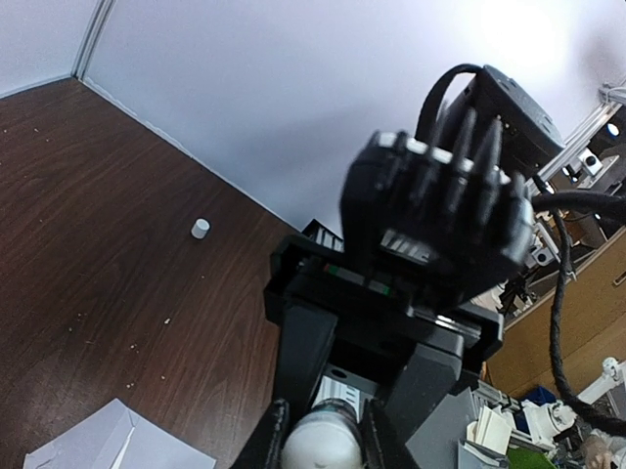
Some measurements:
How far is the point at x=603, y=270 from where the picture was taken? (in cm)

203.2 centimetres

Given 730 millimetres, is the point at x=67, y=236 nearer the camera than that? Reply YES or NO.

YES

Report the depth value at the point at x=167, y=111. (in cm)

65.2 centimetres

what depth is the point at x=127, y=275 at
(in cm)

37.7 centimetres

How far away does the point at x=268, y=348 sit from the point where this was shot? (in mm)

452 millimetres

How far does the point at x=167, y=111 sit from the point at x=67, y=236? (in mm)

425 millimetres

